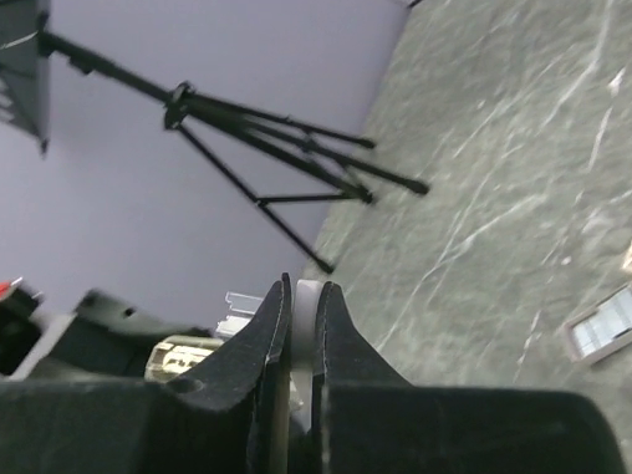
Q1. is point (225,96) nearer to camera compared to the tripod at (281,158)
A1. nope

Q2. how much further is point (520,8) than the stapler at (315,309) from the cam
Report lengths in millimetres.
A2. 456 millimetres

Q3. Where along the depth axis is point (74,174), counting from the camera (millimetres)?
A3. 738 millimetres

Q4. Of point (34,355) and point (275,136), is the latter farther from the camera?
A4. yep

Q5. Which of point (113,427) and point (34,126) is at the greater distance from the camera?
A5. point (34,126)

